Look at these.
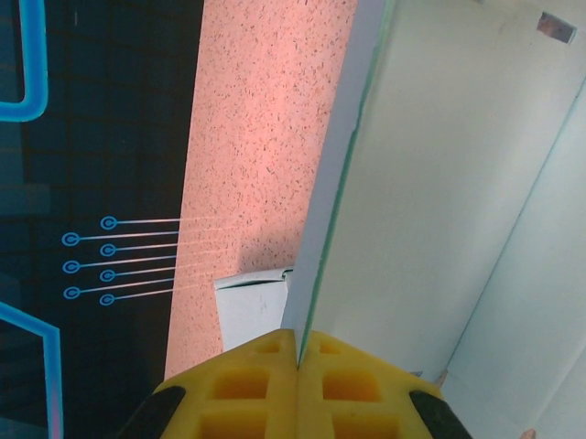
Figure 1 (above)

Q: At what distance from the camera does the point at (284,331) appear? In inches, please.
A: About 3.4 in
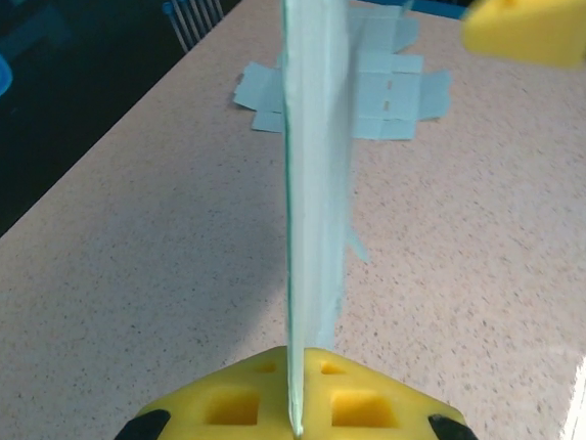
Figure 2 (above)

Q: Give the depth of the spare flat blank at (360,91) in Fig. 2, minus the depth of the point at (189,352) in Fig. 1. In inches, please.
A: 5.4 in
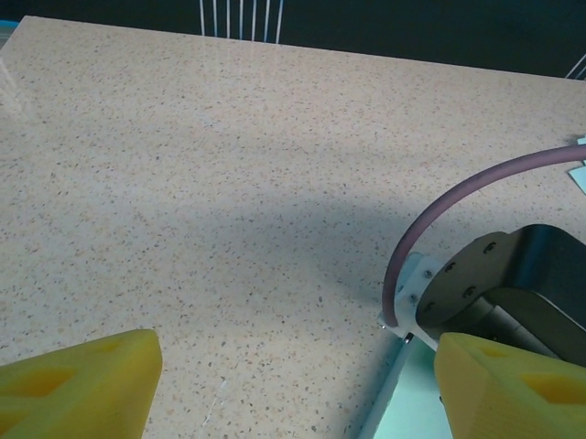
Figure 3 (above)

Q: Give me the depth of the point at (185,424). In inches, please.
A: About 10.4 in
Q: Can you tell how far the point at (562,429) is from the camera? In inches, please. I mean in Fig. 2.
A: About 13.7 in
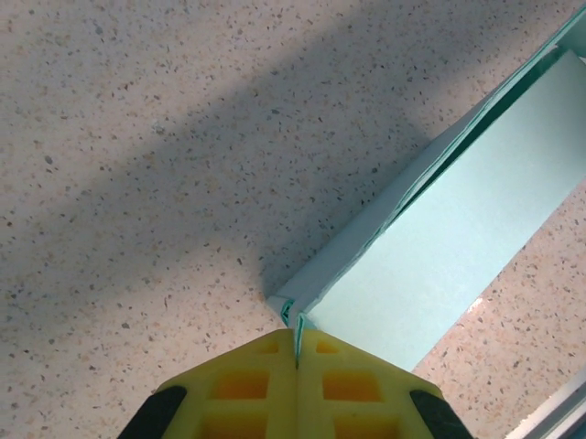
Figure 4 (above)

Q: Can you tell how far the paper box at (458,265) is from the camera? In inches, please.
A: About 4.7 in
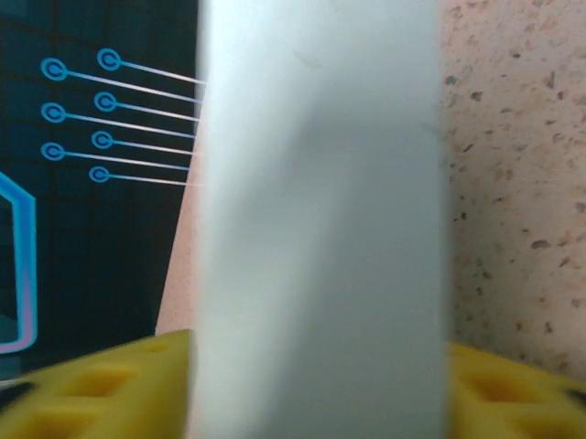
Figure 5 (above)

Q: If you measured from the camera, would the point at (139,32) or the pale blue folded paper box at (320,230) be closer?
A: The pale blue folded paper box at (320,230)
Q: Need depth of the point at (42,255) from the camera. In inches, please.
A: About 14.9 in
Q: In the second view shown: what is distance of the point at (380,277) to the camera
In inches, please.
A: About 17.6 in
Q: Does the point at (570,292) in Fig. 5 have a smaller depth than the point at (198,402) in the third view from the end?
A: Yes
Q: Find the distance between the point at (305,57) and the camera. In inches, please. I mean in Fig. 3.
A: About 21.0 in
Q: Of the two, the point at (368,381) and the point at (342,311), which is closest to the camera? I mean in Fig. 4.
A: The point at (368,381)
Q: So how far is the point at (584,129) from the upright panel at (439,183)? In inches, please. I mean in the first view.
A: About 2.3 in
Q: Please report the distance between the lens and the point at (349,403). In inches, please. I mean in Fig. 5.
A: About 2.5 in
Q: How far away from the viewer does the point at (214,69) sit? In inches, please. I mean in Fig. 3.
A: About 19.3 in
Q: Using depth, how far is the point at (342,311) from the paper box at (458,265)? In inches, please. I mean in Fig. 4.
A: About 1.7 in
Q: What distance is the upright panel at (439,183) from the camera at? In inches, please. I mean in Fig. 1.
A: About 5.7 in
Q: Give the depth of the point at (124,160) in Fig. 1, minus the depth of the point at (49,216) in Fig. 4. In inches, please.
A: 7.9 in
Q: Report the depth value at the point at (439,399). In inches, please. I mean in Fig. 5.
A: About 2.6 in
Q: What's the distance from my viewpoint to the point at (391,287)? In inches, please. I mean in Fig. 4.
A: About 4.5 in
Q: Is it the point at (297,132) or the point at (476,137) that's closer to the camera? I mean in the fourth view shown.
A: The point at (476,137)
